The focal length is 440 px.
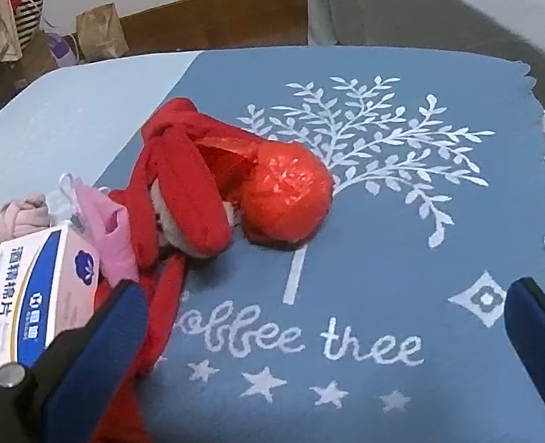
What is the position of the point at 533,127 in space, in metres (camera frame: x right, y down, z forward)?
(0.190, -0.065, 0.274)

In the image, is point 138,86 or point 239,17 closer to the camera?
point 138,86

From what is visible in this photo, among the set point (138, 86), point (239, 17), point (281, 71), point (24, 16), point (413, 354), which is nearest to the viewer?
point (413, 354)

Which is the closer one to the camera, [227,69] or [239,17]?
[227,69]

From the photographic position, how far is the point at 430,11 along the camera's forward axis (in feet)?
2.537

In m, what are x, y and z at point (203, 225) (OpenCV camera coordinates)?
(-0.031, 0.002, 0.192)

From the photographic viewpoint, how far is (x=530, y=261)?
7.77 inches

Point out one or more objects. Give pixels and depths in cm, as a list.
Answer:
- dark-blue tree-print cloth (396,268): 21.4 cm

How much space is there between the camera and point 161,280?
0.712 feet

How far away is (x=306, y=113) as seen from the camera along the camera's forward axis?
0.328 m

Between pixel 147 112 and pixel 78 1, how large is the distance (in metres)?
1.913

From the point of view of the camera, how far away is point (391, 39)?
102.7 centimetres

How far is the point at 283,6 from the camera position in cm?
195.7

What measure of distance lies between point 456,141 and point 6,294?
0.944 feet

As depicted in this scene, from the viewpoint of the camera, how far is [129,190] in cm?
22.6

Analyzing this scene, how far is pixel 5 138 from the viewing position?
41.0 centimetres

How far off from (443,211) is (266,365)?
0.128 metres

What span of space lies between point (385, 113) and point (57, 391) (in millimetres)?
292
